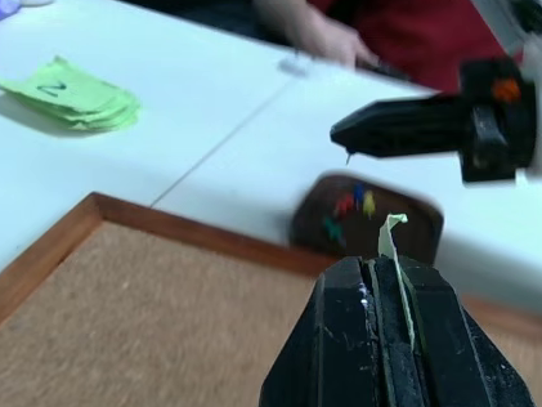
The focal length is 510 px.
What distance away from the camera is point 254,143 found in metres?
0.410

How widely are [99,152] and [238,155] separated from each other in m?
0.097

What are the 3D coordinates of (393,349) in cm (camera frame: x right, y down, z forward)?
(1.6, 1.9, 6.5)

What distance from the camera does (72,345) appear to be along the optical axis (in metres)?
0.223

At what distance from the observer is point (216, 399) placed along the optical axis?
0.679 feet

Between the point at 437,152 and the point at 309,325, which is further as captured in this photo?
the point at 437,152

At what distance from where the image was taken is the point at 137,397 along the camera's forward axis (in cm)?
20.5

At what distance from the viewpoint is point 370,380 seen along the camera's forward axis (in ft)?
0.196

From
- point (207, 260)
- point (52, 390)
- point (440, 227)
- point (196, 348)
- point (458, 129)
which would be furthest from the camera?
point (440, 227)

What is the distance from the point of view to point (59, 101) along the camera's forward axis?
1.285 feet

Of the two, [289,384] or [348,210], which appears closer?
[289,384]

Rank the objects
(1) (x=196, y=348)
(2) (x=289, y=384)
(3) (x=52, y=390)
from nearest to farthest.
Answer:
1. (2) (x=289, y=384)
2. (3) (x=52, y=390)
3. (1) (x=196, y=348)

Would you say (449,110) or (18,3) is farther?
(18,3)

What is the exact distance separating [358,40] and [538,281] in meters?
0.591

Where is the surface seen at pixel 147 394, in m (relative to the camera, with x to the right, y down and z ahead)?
(-0.050, 0.077, 0.207)

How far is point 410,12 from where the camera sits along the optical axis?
30.95 inches

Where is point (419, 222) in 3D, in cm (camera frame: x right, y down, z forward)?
(9.3, 1.2, 31.2)

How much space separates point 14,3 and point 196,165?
13.36 inches

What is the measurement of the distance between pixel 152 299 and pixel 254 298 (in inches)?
1.92

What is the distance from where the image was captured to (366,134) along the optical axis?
0.270m

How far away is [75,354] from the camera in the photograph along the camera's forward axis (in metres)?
0.220

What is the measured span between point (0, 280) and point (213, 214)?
11.7 centimetres

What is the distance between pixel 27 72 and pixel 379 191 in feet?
1.065
